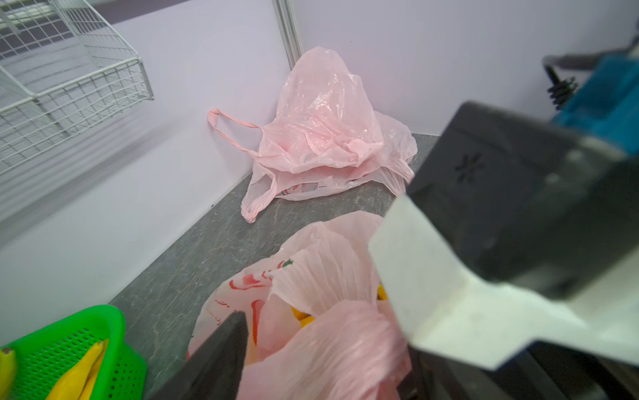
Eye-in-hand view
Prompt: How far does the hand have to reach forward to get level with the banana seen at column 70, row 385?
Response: Roughly 7.8 cm.

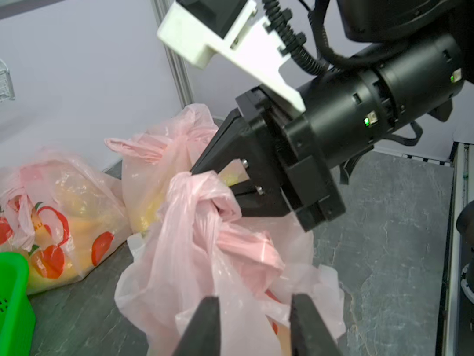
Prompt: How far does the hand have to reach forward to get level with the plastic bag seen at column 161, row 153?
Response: Roughly 35.5 cm.

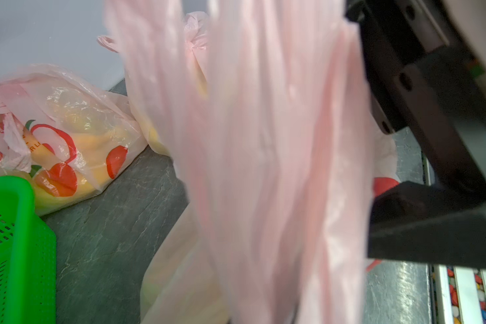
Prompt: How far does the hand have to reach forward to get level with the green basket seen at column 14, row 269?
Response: Roughly 7.0 cm.

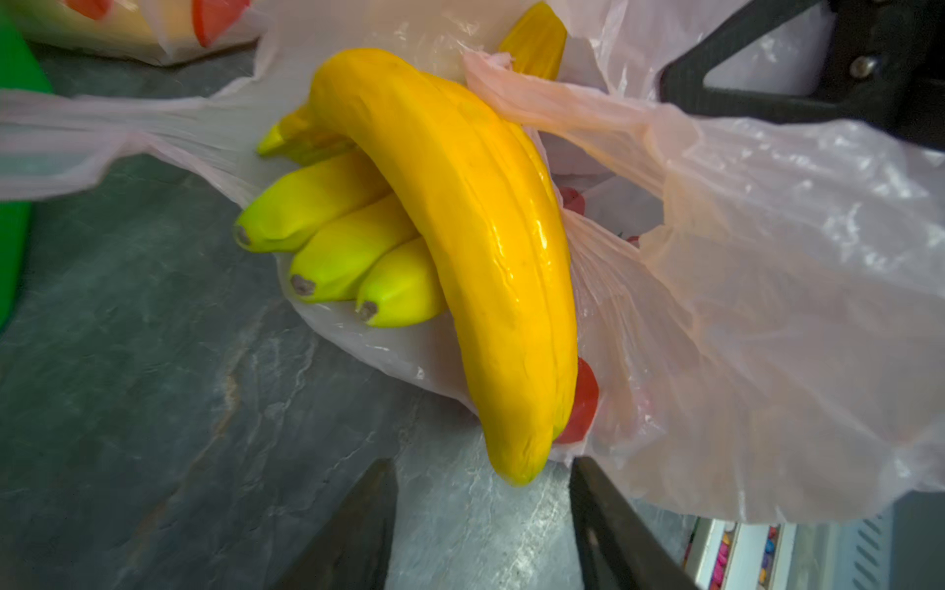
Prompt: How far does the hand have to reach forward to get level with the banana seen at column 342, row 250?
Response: Roughly 4.9 cm.

